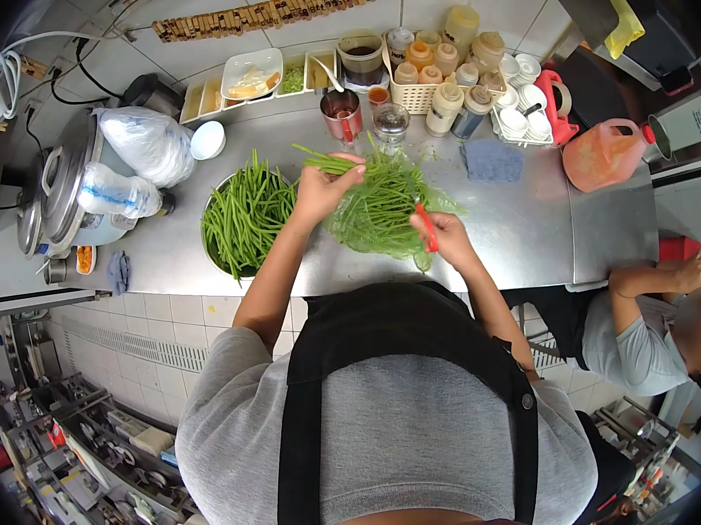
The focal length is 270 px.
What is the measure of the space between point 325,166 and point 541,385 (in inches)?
16.89

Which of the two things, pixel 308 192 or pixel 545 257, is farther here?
pixel 545 257

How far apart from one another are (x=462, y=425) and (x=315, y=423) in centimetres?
11.1

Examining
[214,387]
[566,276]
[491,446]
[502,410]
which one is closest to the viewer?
[491,446]

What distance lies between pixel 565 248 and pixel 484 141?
35.3cm

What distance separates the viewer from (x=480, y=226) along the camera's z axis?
1.846 ft

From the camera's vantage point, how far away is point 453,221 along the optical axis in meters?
0.39

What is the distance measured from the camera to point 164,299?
1.53 meters

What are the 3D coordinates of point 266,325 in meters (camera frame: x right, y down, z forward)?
(-0.126, 0.094, 0.383)

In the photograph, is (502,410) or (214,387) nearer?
(502,410)

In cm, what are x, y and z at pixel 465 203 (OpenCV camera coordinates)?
(26.0, -13.4, 56.2)

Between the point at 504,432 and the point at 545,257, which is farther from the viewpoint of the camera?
the point at 545,257

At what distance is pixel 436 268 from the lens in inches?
29.30

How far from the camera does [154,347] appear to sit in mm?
1552

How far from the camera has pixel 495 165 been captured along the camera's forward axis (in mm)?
528

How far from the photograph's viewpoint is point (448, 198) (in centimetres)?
53.4

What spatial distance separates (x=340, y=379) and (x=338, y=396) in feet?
0.05

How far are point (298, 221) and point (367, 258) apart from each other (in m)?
0.27

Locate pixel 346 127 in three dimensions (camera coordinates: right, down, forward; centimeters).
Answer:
(-0.8, -27.0, 49.3)

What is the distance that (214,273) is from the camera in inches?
25.11

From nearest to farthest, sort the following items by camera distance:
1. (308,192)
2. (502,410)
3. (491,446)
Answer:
(491,446)
(502,410)
(308,192)

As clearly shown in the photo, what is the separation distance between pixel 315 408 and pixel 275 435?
0.126 feet

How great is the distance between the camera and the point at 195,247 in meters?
0.63
